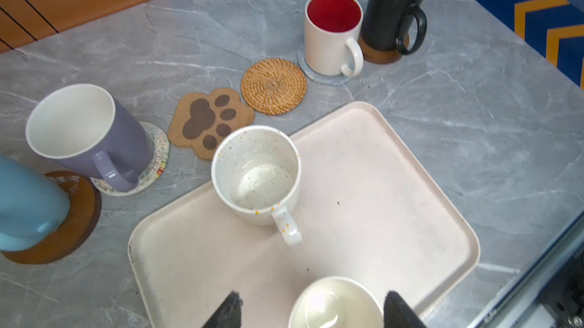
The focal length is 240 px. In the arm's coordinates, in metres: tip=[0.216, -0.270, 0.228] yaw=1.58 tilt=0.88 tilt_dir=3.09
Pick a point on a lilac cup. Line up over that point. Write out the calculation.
Lilac cup: pixel (82, 131)
Where the gripper would land: (302, 295)
Offset right in the image ~ -0.278 m
Offset up in the image ~ 0.177 m
Image right, in the arm's axes = (cos(yaw), sin(yaw)) = (cos(1.58), sin(1.58)) = (-0.009, 1.000)
Image up, in the arm's axes = (-sin(yaw), cos(yaw)) = (-1.000, -0.009)
Move = offset right * image right + offset up * image up = -0.278 * (-0.009, 1.000) + 0.177 * (-1.000, -0.009) = (-0.174, -0.280) m
Goal = tip + move = (0.216, -0.270) + (-0.174, -0.280) = (0.042, -0.550) m
Length of the move = sqrt((-0.174)**2 + (-0.280)**2) = 0.330 m
Lined up already (within 0.02 m)? 0.330 >= 0.02, so no
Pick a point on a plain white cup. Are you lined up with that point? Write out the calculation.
Plain white cup: pixel (335, 326)
Where the gripper would land: (302, 295)
Offset right in the image ~ 0.042 m
Offset up in the image ~ -0.034 m
Image right, in the arm's axes = (cos(yaw), sin(yaw)) = (cos(1.58), sin(1.58)) = (-0.009, 1.000)
Image up, in the arm's axes = (-sin(yaw), cos(yaw)) = (-1.000, -0.009)
Move = offset right * image right + offset up * image up = 0.042 * (-0.009, 1.000) + (-0.034) * (-1.000, -0.009) = (0.034, 0.042) m
Goal = tip + move = (0.216, -0.270) + (0.034, 0.042) = (0.250, -0.228) m
Length of the move = sqrt(0.034**2 + 0.042**2) = 0.054 m
Lined up (within 0.02 m)? 0.054 >= 0.02, so no
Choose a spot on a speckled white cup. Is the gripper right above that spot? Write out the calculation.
Speckled white cup: pixel (256, 176)
Where the gripper would land: (302, 295)
Offset right in the image ~ -0.061 m
Offset up in the image ~ 0.136 m
Image right, in the arm's axes = (cos(yaw), sin(yaw)) = (cos(1.58), sin(1.58)) = (-0.009, 1.000)
Image up, in the arm's axes = (-sin(yaw), cos(yaw)) = (-1.000, -0.009)
Move = offset right * image right + offset up * image up = -0.061 * (-0.009, 1.000) + 0.136 * (-1.000, -0.009) = (-0.135, -0.062) m
Goal = tip + move = (0.216, -0.270) + (-0.135, -0.062) = (0.081, -0.332) m
Length of the move = sqrt((-0.135)**2 + (-0.062)**2) = 0.149 m
Lined up (within 0.02 m)? 0.149 >= 0.02, so no
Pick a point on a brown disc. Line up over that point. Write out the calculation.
Brown disc: pixel (78, 216)
Where the gripper would land: (302, 295)
Offset right in the image ~ -0.276 m
Offset up in the image ~ 0.083 m
Image right, in the arm's axes = (cos(yaw), sin(yaw)) = (cos(1.58), sin(1.58)) = (-0.009, 1.000)
Image up, in the arm's axes = (-sin(yaw), cos(yaw)) = (-1.000, -0.009)
Move = offset right * image right + offset up * image up = -0.276 * (-0.009, 1.000) + 0.083 * (-1.000, -0.009) = (-0.081, -0.277) m
Goal = tip + move = (0.216, -0.270) + (-0.081, -0.277) = (0.135, -0.547) m
Length of the move = sqrt((-0.081)**2 + (-0.277)**2) = 0.289 m
Lined up already (within 0.02 m)? 0.289 >= 0.02, so no
